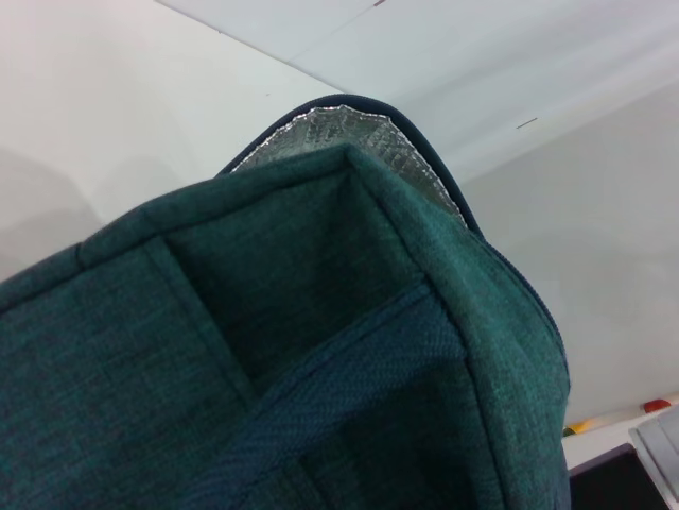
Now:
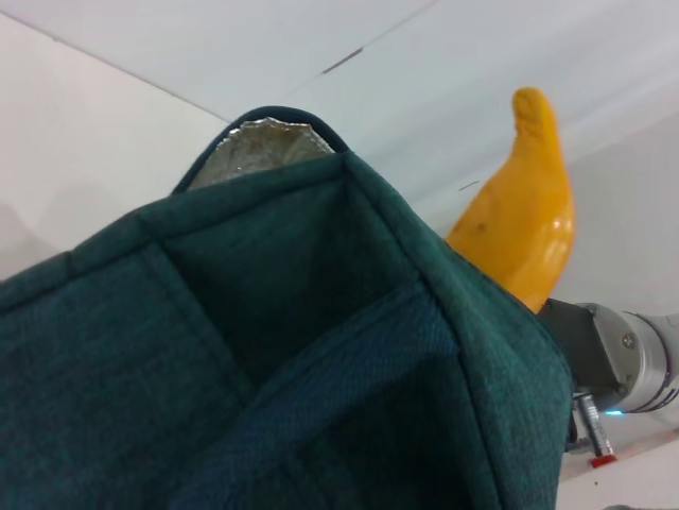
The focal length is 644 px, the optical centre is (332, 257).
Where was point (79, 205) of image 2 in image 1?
[130, 171]
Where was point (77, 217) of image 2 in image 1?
[130, 183]
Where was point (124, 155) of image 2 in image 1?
[173, 117]
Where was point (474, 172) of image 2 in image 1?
[532, 110]
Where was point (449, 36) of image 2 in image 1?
out of view
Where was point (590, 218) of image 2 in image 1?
[656, 155]
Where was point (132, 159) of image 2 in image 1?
[180, 120]
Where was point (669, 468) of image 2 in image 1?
out of view
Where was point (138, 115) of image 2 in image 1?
[185, 73]
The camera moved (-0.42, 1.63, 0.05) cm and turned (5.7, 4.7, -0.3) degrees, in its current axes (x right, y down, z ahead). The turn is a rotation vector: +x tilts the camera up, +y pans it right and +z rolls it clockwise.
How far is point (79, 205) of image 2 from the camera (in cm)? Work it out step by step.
Same point in image 1: (130, 171)
Lens distortion: small
With the camera's turn undone = (130, 171) rotated by (-5.7, -4.7, 0.3) degrees = (73, 233)
Shift in y = 233 - 205 = 28 px
Pixels from centre = 233 - 257 = -24 px
Depth = (focal length × move down - pixels from centre × move ahead) / shift = (644 × 1.63 - (-24) × 0.05) / 28 = (1049.72 - (-1.2)) / 28 = 1050.92 / 28 = 37.5 cm
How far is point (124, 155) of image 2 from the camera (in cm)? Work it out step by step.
Same point in image 1: (173, 117)
Lens distortion: small
With the camera's turn undone = (173, 117) rotated by (-5.7, -4.7, 0.3) degrees = (119, 179)
Shift in y = 179 - 155 = 24 px
Pixels from centre = 179 - 257 = -78 px
Depth = (focal length × move down - pixels from centre × move ahead) / shift = (644 × 1.63 - (-78) × 0.05) / 24 = (1049.72 - (-3.9)) / 24 = 1053.62 / 24 = 43.9 cm
